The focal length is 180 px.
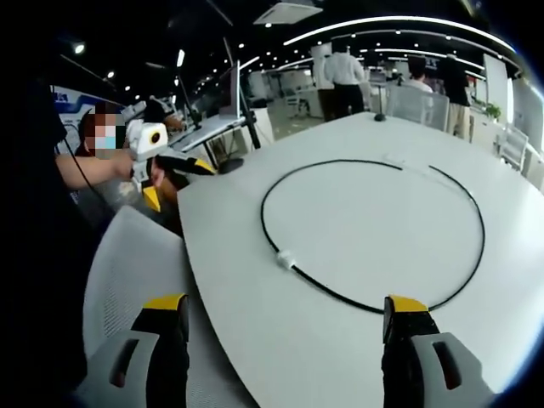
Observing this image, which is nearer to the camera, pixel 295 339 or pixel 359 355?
pixel 359 355

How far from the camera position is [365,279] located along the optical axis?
22.5cm

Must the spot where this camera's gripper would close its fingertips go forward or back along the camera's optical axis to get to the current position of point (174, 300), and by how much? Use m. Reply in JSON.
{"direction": "back", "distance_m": 0.040}

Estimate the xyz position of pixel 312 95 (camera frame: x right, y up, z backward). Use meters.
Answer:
(0.783, 2.753, -3.626)

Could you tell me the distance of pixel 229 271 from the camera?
290 mm

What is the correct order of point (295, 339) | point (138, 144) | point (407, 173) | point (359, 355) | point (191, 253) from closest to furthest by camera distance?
point (359, 355), point (295, 339), point (138, 144), point (191, 253), point (407, 173)

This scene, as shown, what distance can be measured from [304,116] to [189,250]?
467.4 cm

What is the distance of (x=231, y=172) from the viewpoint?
60.3 centimetres

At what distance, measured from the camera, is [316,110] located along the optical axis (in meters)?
3.785

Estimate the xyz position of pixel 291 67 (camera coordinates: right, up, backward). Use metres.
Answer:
(0.385, 4.459, -4.298)

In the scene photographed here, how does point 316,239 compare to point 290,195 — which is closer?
point 316,239

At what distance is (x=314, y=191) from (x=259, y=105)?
555.0 cm

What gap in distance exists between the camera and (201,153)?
1.747 metres

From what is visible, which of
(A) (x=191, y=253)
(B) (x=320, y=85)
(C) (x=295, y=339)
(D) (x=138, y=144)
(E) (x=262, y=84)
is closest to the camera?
(C) (x=295, y=339)

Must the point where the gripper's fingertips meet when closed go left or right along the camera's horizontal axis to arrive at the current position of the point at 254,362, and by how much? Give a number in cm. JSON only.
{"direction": "left", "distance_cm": 3.6}

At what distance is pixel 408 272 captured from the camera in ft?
0.681

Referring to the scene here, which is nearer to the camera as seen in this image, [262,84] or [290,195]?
[290,195]

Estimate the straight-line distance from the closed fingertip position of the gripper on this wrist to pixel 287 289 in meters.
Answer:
0.130

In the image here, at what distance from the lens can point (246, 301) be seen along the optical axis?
24.1 centimetres

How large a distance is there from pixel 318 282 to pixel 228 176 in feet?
1.527

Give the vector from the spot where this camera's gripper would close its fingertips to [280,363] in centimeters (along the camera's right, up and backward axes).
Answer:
(-0.3, -12.5, -3.6)

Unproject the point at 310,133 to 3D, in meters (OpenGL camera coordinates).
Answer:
(0.141, 0.354, -0.758)

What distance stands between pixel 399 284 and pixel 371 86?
3.812 meters

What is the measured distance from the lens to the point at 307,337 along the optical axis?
0.602ft

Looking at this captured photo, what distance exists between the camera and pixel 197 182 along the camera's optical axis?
61.7 centimetres

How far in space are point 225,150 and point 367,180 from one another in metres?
2.330

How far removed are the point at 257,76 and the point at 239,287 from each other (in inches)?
229.50
